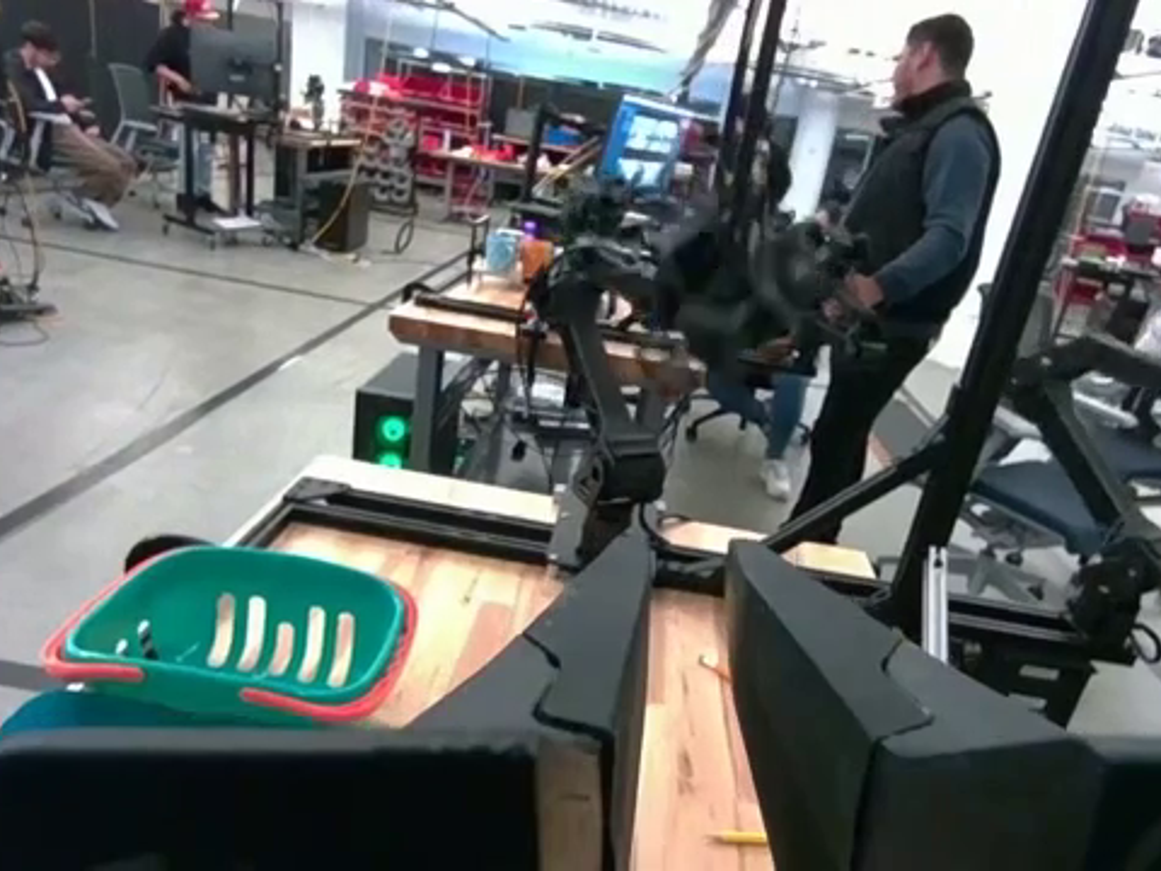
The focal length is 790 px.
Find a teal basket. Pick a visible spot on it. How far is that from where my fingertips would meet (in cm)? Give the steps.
Where the fingertips would meet: at (699, 579), depth ~ 11.0 cm
Teal basket: at (247, 632), depth ~ 68.5 cm
Forward = object depth - fingertip depth = 68.5 - 11.0 = 57.5 cm
Right of the fingertips ~ -34.3 cm
Down from the fingertips ~ 14.8 cm
Straight-line distance = sqrt(forward**2 + right**2 + down**2) = sqrt(57.5**2 + (-34.3)**2 + 14.8**2) = 68.6 cm
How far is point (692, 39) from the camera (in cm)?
484.5
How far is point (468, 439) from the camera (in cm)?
283.6
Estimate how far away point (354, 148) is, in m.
5.466
